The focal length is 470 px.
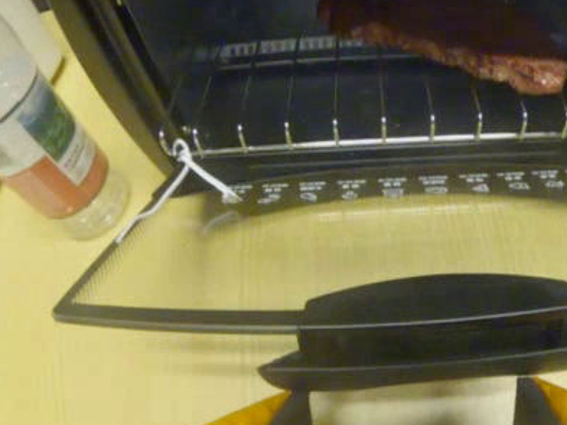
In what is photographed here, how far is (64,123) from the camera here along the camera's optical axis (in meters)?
0.232

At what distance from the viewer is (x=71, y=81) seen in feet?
1.312

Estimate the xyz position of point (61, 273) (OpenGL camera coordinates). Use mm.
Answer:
(-152, -46, -284)

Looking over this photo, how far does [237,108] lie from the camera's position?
0.925 feet

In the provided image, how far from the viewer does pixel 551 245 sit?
0.227m

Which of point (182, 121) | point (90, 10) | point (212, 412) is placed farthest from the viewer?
point (182, 121)

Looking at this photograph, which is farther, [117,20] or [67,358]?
[67,358]

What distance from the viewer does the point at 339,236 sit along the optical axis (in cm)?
25.9

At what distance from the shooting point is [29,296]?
28.0 centimetres

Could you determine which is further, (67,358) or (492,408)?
(67,358)

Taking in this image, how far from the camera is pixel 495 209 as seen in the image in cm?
24.7

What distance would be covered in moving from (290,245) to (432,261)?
0.080 metres

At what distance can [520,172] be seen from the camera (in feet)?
0.827

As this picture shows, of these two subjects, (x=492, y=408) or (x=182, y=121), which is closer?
(x=492, y=408)

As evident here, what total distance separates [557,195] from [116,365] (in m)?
0.286

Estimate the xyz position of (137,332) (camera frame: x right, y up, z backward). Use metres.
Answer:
(-0.087, -0.077, -0.251)

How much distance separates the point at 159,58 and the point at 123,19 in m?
0.039

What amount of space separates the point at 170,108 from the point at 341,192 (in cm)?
11.3

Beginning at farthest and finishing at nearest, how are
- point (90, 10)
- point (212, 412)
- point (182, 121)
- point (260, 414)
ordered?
point (182, 121) → point (212, 412) → point (90, 10) → point (260, 414)

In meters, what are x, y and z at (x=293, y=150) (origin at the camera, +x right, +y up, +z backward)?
(0.005, 0.041, -0.268)

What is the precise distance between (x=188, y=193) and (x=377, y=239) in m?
0.121

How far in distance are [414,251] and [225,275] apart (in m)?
0.107

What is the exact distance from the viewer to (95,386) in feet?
0.777
